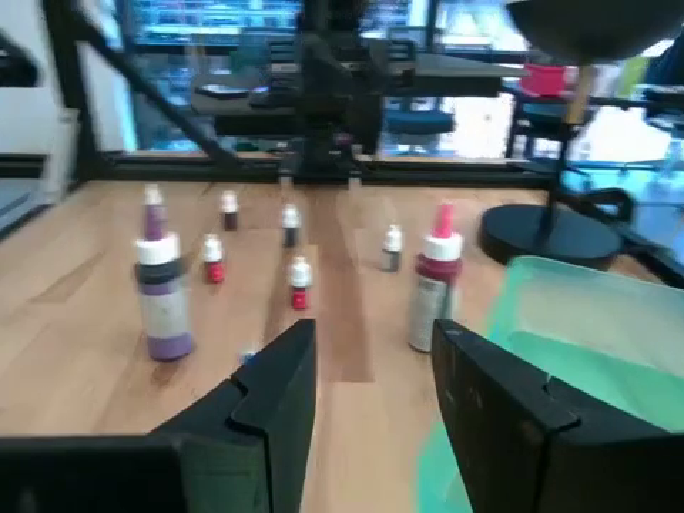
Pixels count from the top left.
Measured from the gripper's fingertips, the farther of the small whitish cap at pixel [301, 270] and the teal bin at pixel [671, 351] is the teal bin.
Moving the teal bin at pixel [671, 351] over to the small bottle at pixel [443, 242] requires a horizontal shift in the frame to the left.
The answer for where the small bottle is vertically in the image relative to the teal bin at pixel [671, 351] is up.
